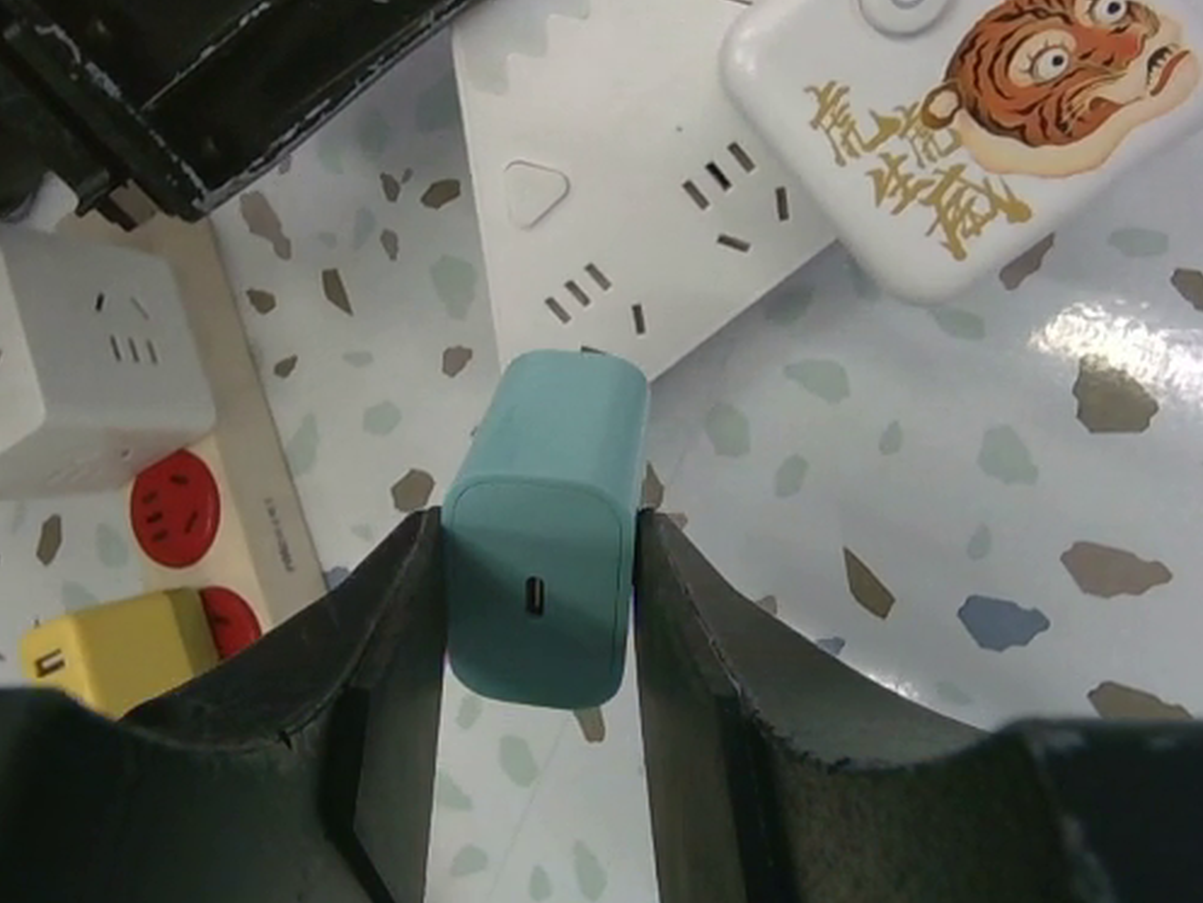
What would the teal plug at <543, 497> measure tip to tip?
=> 2.2 inches.
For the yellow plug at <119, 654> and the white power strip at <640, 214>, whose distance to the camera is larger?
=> The yellow plug.
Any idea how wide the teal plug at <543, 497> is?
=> 1.0 inches.
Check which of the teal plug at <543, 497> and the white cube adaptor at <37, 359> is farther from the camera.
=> The white cube adaptor.
